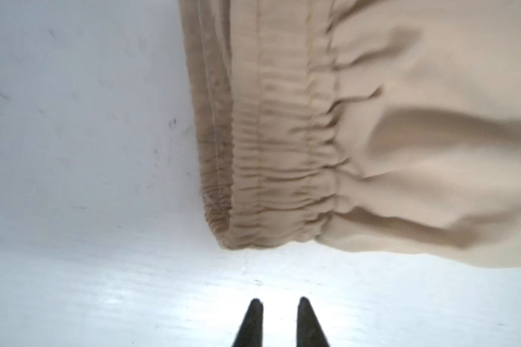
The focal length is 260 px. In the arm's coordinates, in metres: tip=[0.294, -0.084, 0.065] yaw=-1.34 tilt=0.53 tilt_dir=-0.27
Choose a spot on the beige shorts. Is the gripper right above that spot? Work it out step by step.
Beige shorts: at (418, 82)
Going straight down, the gripper lands at: (251, 261)
Error right in the picture ≈ 0.076 m
Error up in the picture ≈ 0.088 m
Picture right, in the arm's axes = (cos(yaw), sin(yaw)) = (cos(-1.34), sin(-1.34)) = (0.229, -0.973)
Picture up, in the arm's axes = (-sin(yaw), cos(yaw)) = (0.973, 0.229)
Move = error right · picture right + error up · picture up = 0.076 · (0.229, -0.973) + 0.088 · (0.973, 0.229) = (0.103, -0.054) m
New position = tip + move = (0.294, -0.084) + (0.103, -0.054) = (0.397, -0.138) m
Length of the move = √(0.103² + (-0.054)²) = 0.116 m
Lined up (within 0.02 m)? 0.116 ≥ 0.02, so no
